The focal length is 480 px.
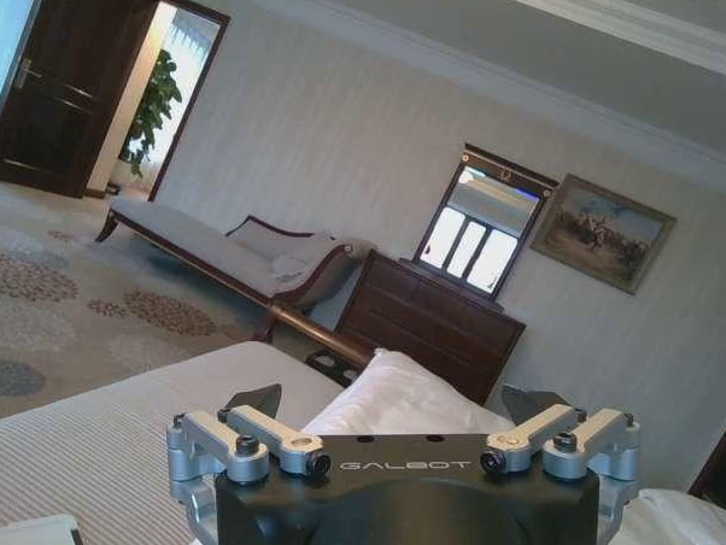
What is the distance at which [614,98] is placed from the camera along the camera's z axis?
3.184m

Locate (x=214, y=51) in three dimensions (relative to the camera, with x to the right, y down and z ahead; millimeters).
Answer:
(-1288, -1915, 4153)

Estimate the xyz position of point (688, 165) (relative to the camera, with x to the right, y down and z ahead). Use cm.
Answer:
(227.6, -74.8, 331.8)

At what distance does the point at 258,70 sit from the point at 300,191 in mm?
1103

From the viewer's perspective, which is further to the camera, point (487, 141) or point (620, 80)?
point (487, 141)

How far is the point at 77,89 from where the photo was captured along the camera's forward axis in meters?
4.078

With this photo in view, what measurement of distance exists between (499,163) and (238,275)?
6.782ft

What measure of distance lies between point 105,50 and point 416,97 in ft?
8.960

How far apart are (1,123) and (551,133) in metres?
4.219

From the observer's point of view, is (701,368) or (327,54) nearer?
(701,368)

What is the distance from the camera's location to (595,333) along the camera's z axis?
3.447m

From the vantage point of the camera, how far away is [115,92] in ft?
14.302

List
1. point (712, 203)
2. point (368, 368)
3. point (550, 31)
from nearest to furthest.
point (368, 368)
point (550, 31)
point (712, 203)

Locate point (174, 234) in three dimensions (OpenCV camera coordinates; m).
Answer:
(-1.354, -0.272, 3.424)

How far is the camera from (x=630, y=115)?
3.311m

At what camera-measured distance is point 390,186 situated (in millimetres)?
3798

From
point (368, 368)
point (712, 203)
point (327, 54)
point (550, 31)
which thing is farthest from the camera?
point (327, 54)

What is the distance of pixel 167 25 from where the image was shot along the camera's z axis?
4.602 meters

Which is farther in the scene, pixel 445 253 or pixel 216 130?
pixel 216 130

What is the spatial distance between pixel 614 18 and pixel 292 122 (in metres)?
2.415

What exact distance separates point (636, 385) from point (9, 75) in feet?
17.070

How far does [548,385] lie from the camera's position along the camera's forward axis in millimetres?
3468

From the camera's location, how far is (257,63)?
4063 mm
